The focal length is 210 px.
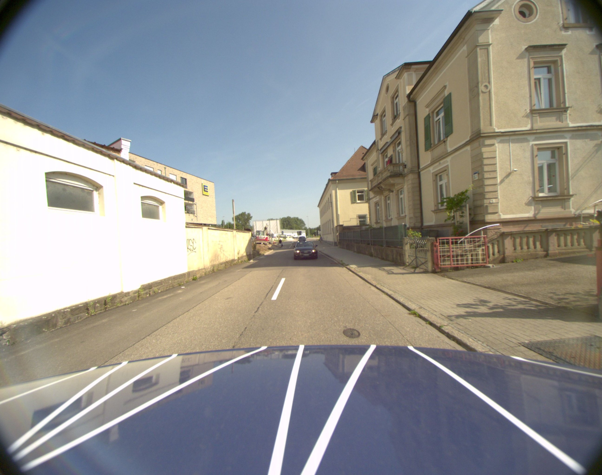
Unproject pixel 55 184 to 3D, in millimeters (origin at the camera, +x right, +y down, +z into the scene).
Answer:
(-5222, -1173, 4475)

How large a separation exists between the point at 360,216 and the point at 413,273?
22.5 m

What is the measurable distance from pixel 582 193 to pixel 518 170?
9.18 ft

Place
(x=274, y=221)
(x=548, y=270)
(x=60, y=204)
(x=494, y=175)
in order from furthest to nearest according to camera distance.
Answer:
1. (x=274, y=221)
2. (x=494, y=175)
3. (x=548, y=270)
4. (x=60, y=204)

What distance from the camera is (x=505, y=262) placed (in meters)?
7.03

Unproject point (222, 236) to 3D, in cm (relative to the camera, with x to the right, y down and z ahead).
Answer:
(-483, -21, 1276)

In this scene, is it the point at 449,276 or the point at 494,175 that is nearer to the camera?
the point at 449,276

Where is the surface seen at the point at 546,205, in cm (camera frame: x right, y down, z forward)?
(1027, -144, 890)

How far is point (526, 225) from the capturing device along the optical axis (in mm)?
8870

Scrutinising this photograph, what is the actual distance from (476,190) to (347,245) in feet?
42.4

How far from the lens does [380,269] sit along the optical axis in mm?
9212

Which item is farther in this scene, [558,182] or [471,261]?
[558,182]

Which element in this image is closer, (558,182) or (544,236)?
(544,236)

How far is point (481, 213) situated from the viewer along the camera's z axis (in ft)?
29.6

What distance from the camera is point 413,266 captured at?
28.4 ft

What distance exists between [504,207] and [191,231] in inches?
528

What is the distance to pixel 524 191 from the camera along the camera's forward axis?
8852 millimetres

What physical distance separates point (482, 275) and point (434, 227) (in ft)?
21.0

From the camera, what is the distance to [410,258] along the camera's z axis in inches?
345

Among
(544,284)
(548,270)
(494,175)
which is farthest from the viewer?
(494,175)

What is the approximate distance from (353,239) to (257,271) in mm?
10159

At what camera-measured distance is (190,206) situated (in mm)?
51040

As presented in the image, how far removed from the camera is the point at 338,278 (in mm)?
8452
